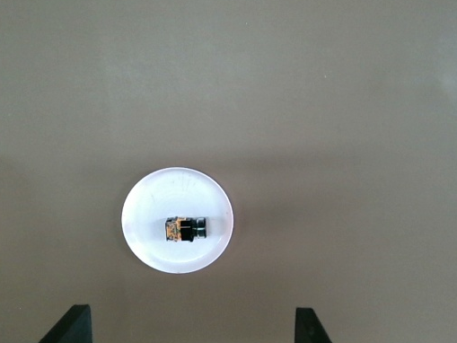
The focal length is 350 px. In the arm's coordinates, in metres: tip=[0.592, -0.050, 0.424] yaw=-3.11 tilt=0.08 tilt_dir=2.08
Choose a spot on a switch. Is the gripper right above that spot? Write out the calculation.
Switch: pixel (186, 230)
Spot straight below the gripper: (200, 178)
Gap right in the image ≈ -0.026 m
Gap up in the image ≈ -0.083 m
Image right, in the arm's axes = (cos(yaw), sin(yaw)) = (cos(-3.11), sin(-3.11)) = (-1.000, -0.032)
Image up, in the arm's axes = (-sin(yaw), cos(yaw)) = (0.032, -1.000)
Move = gap right · image right + gap up · image up = -0.026 · (-1.000, -0.032) + (-0.083) · (0.032, -1.000) = (0.023, 0.084) m
Target = tip + move = (0.592, -0.050) + (0.023, 0.084) = (0.615, 0.034) m
Length of the move = √(0.023² + 0.084²) = 0.087 m
Lined up (within 0.02 m)? 0.087 ≥ 0.02, so no
